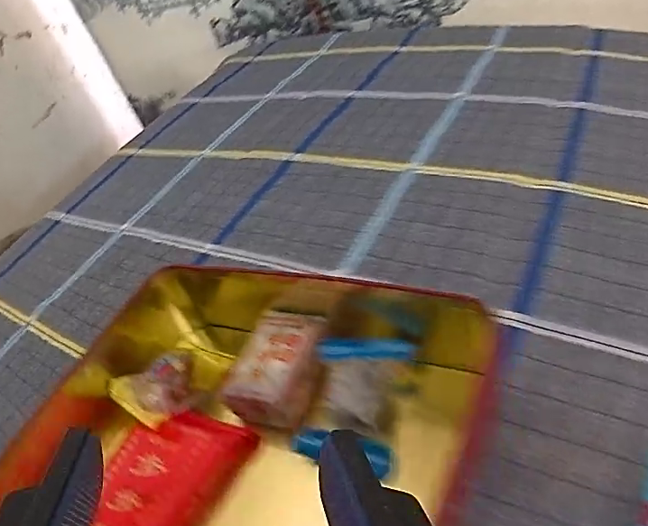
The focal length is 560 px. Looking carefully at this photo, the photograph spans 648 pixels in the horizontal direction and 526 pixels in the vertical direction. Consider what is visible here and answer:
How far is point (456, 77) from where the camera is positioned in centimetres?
47.4

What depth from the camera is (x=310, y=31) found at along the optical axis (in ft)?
2.573

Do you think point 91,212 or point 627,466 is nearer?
point 627,466

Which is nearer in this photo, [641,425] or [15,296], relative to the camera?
[641,425]

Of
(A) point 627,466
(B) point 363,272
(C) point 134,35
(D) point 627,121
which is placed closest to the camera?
(A) point 627,466

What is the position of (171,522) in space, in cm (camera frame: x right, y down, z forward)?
(-5.9, 10.7, 20.5)

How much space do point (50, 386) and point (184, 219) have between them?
6.49 inches

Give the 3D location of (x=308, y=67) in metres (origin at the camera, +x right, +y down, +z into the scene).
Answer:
(-0.011, -0.217, 0.594)

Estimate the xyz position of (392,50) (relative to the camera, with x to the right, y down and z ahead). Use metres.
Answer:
(0.080, -0.225, 0.563)

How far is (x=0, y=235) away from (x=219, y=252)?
81.0 centimetres

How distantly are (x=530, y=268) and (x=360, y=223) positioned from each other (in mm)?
113

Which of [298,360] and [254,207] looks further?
[254,207]

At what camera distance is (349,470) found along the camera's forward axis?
10.0 centimetres

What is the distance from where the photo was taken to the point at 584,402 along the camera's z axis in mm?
213

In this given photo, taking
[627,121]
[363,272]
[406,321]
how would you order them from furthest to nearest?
[627,121], [363,272], [406,321]

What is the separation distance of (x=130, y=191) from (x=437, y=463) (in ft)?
1.242

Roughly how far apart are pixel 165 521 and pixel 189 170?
0.340 meters

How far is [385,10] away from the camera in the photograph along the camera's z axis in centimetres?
71.2

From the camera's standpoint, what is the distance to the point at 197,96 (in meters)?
0.634

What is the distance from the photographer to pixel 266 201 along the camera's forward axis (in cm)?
39.9

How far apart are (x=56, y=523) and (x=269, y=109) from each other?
493 millimetres

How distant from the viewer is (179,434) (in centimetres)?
23.8

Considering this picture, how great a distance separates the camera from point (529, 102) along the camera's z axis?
1.334 ft
